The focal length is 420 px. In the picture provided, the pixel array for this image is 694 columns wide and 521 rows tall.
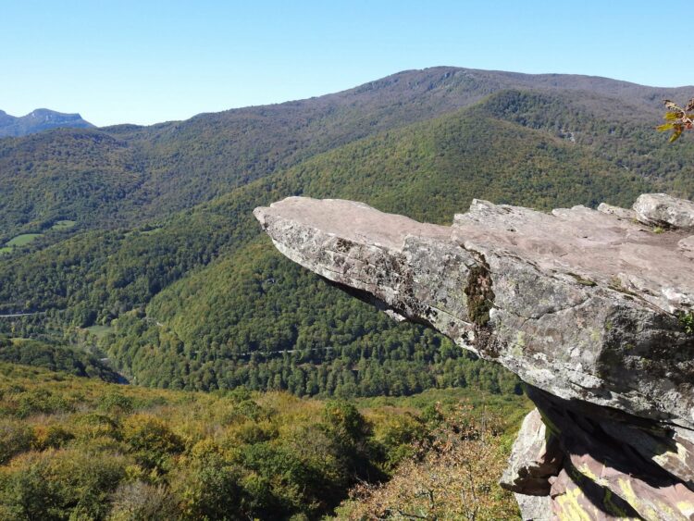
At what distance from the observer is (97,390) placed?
111ft

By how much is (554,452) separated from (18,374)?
48004 millimetres

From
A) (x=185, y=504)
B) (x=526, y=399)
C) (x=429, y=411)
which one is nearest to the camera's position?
(x=185, y=504)

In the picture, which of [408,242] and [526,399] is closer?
[408,242]

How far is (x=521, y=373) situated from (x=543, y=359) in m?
0.49

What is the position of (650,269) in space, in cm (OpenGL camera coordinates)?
(505, -15, -699)

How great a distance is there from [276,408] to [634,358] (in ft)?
79.6

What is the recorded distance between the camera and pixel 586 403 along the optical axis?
7965 millimetres

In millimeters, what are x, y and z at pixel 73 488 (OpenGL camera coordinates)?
(-8885, -7396, -13633)

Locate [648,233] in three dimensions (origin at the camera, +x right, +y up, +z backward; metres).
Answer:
(6.62, 0.59, -9.22)

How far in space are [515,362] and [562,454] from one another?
205 inches

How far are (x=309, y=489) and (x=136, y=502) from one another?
862 cm

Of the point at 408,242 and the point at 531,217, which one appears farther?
the point at 531,217

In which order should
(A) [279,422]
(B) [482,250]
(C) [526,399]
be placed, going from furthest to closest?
(C) [526,399] → (A) [279,422] → (B) [482,250]

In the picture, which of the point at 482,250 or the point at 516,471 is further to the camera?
the point at 516,471

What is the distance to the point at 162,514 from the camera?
1340 cm

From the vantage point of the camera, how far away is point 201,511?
14828mm

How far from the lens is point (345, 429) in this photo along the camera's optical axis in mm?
24281

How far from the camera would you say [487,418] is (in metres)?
15.2

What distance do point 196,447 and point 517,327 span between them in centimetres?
1692

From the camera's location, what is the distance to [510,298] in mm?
7242

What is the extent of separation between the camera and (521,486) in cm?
1123

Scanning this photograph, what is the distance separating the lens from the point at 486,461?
13883 mm
